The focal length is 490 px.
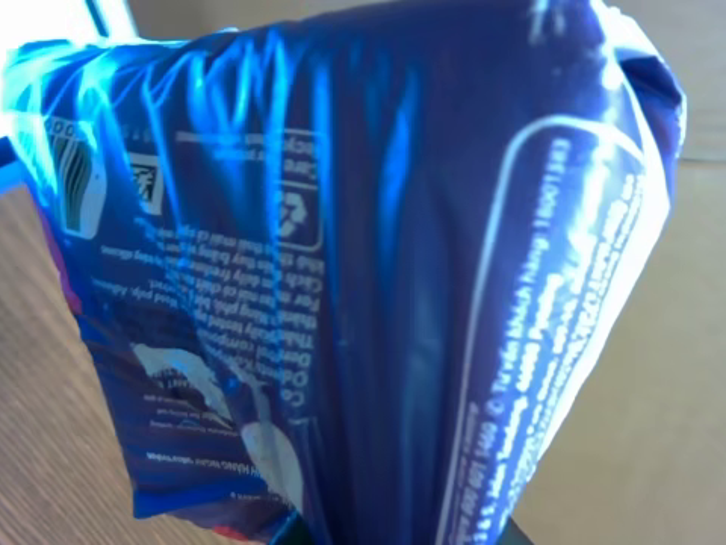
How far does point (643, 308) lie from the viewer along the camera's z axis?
242 millimetres

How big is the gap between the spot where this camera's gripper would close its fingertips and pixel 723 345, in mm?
232

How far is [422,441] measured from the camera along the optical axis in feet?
0.20

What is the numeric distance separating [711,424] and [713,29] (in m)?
0.22

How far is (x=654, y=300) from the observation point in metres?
0.24

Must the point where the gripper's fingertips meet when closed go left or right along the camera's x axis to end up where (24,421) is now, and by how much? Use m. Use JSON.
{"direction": "left", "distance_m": 0.153}

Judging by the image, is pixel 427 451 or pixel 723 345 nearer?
pixel 427 451

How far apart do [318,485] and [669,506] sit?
14.68 inches

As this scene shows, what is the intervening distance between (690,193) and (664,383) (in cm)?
12.2

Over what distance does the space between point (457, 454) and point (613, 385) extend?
0.26m

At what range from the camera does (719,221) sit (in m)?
0.20

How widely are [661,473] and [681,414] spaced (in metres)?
0.06

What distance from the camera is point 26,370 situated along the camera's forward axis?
0.22m

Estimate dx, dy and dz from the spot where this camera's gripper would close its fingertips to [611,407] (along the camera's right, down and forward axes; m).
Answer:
(0.146, 0.049, 0.195)

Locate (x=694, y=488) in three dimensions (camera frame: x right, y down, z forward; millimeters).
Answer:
(224, 146, 313)

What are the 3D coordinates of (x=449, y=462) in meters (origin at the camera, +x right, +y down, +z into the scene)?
(0.011, 0.024, 0.060)

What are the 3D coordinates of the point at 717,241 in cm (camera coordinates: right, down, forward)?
(16.1, -1.4, 21.0)

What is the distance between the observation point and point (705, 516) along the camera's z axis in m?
0.33

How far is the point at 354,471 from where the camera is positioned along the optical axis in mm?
65

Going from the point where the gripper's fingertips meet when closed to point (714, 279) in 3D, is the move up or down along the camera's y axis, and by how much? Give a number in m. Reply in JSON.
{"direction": "up", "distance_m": 0.031}

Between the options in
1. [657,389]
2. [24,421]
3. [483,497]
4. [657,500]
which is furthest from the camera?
[657,500]

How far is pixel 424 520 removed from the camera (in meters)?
0.06

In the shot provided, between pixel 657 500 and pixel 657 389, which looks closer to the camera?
pixel 657 389

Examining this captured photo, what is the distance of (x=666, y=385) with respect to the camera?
0.27 metres

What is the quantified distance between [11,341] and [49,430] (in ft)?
0.16

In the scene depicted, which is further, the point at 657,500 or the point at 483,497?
the point at 657,500

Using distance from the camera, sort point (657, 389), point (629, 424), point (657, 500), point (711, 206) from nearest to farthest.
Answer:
point (711, 206) < point (657, 389) < point (629, 424) < point (657, 500)
